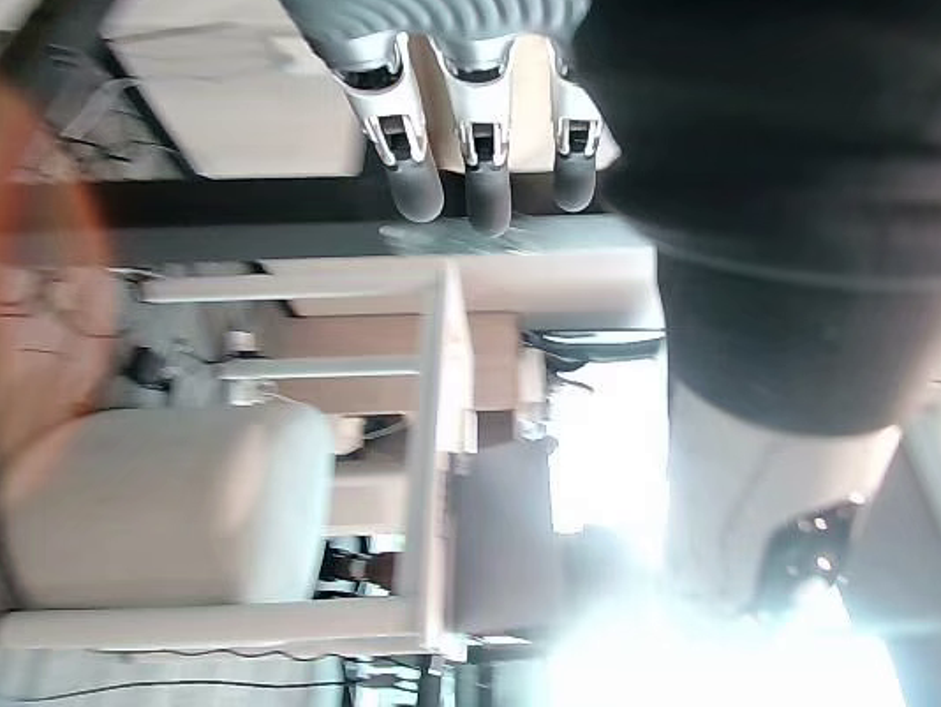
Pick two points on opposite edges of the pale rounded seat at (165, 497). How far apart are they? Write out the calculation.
Actual span ≈ 30.4 cm
Edges: (163, 410), (169, 605)
Span in the image = √((169 − 163)² + (605 − 410)²) = 195 px
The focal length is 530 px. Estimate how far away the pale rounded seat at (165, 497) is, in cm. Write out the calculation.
Depth = focal length × actual span / span in the image = 530 × 30.4 / 195 = 82.6 cm
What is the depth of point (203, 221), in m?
0.17
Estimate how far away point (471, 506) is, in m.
1.02
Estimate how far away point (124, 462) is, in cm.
81.7
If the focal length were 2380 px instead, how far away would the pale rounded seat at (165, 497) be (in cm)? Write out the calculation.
Depth = focal length × actual span / span in the image = 2380 × 30.4 / 195 = 371.0 cm
